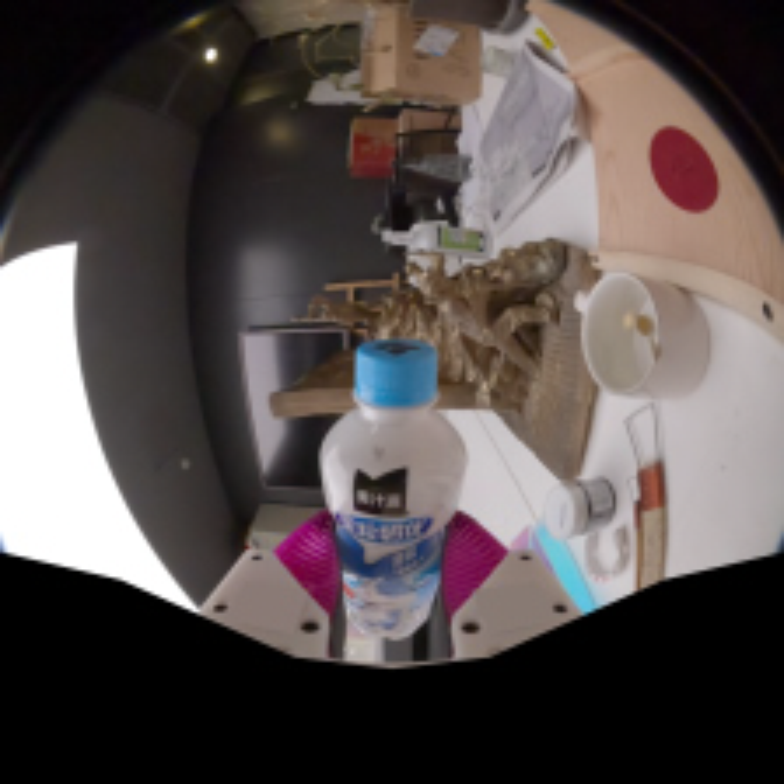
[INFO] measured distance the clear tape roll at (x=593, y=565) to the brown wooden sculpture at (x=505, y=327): 28.7 cm
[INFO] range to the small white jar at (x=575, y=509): 23.0 cm
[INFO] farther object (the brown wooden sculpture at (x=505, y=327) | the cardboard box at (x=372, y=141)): the cardboard box
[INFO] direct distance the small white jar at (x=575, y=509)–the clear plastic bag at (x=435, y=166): 79.6 cm
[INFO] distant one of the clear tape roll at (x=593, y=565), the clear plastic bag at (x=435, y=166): the clear plastic bag
